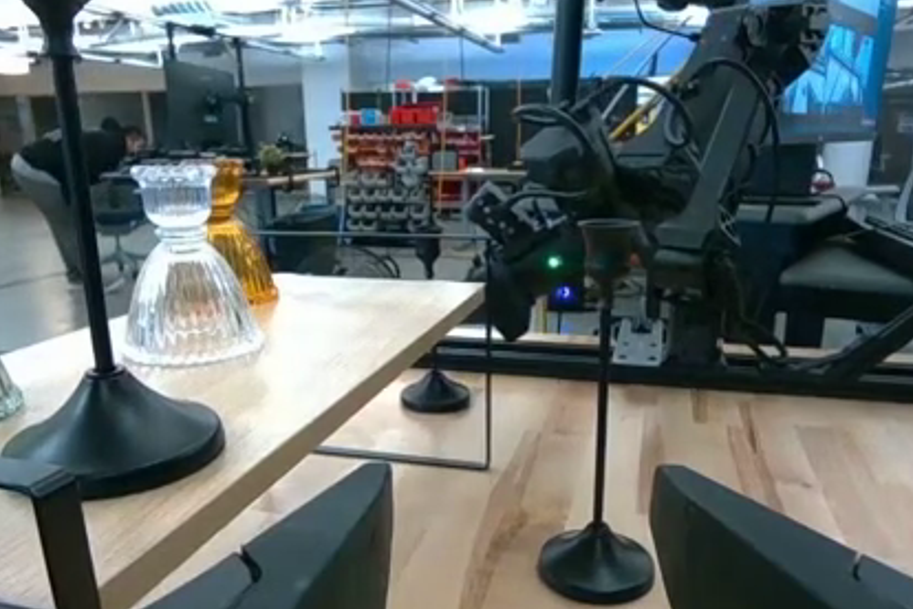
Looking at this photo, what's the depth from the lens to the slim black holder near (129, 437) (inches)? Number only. 9.6
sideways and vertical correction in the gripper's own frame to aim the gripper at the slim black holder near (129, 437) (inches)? 4.9 to the left, 2.0 down
